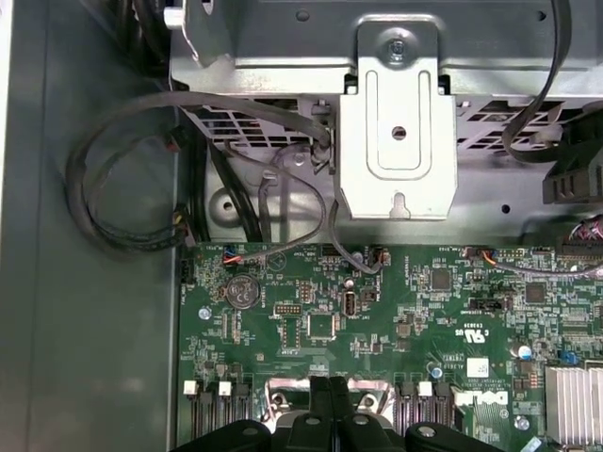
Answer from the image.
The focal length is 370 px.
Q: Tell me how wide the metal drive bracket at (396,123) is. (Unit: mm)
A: 48
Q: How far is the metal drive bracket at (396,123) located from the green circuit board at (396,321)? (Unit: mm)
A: 128
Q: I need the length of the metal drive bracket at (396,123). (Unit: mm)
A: 85
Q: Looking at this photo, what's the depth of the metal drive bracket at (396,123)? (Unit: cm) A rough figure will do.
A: 15
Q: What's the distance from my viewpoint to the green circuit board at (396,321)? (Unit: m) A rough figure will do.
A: 0.23
